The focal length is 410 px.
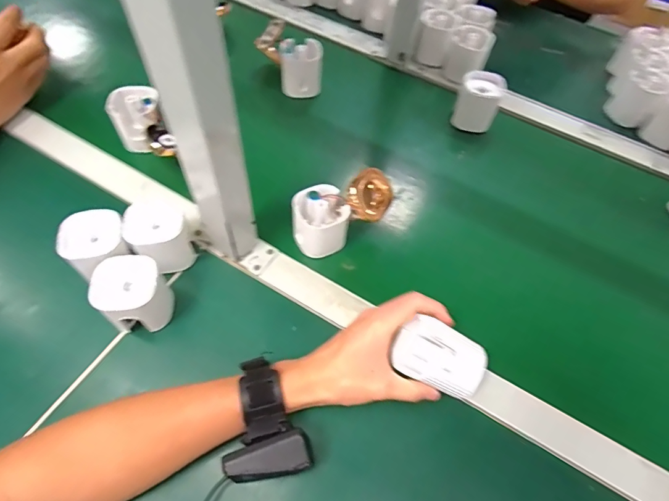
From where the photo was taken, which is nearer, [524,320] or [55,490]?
[55,490]

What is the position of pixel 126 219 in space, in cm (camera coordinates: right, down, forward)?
(-20.5, -3.0, 40.0)

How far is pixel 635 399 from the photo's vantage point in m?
0.49

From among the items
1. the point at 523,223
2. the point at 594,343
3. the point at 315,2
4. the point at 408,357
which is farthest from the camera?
the point at 315,2

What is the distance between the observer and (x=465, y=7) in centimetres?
65.9

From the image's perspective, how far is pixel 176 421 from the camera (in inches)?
12.45

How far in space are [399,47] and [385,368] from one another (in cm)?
53.3

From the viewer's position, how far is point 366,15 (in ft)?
2.32

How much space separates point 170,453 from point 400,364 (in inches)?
7.91

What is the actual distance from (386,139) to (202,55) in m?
0.41

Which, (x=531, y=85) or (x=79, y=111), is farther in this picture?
(x=531, y=85)

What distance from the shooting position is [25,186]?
0.51m

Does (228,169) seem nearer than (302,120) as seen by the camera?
Yes

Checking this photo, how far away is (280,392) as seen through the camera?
337mm

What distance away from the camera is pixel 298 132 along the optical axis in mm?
611

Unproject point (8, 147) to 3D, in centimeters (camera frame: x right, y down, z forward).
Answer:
(-42.1, -13.4, 52.6)

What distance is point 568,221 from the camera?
1.909 feet

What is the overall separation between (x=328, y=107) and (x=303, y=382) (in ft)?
1.47

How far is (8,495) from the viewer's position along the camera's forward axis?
270 millimetres

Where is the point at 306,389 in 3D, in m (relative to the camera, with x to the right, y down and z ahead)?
(-0.024, 0.116, 0.340)

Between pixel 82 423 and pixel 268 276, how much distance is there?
212mm

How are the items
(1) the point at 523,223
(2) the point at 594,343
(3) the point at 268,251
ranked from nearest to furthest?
1. (3) the point at 268,251
2. (2) the point at 594,343
3. (1) the point at 523,223

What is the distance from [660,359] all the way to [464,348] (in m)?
0.30
